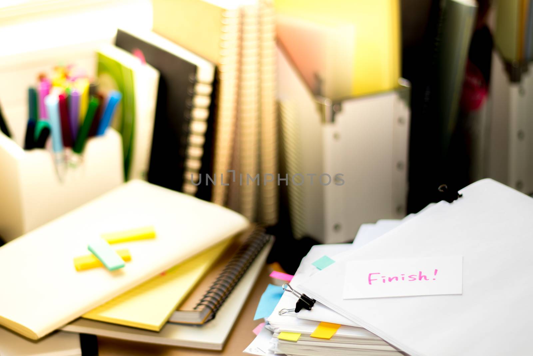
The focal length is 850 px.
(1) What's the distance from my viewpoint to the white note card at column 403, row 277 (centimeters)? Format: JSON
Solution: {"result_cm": 77}
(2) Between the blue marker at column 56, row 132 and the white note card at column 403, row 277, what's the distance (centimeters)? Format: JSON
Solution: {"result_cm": 42}
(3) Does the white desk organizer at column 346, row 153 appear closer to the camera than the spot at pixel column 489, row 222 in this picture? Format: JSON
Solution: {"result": false}
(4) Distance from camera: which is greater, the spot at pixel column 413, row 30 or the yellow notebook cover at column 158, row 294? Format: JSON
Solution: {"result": "spot at pixel column 413, row 30"}
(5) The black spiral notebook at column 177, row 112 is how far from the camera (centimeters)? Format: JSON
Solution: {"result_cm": 106}
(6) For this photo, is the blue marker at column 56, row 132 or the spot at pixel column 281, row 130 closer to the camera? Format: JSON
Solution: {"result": "blue marker at column 56, row 132"}
